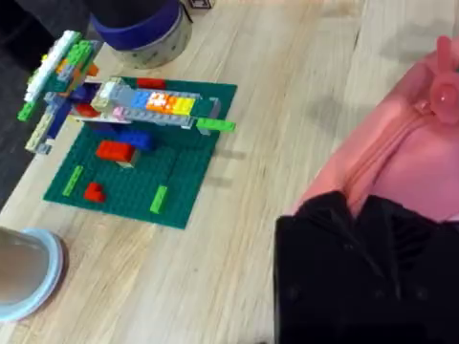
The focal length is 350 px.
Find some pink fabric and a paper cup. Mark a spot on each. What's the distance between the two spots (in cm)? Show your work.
Pink fabric: pixel (442, 172), depth ≈ 21.6 cm
Paper cup: pixel (6, 277), depth ≈ 26.2 cm
Gap across the image ≈ 31.5 cm
Depth gap = 26.2 - 21.6 = 4.6 cm
Straight-line distance = √(gap across the image² + depth gap²) = √(31.5² + 4.6²) = 31.8 cm
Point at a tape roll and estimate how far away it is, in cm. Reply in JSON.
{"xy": [141, 27], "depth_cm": 36.9}
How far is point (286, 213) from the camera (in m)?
0.30
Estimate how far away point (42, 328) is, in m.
0.29
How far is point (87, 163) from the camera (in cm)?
35.4
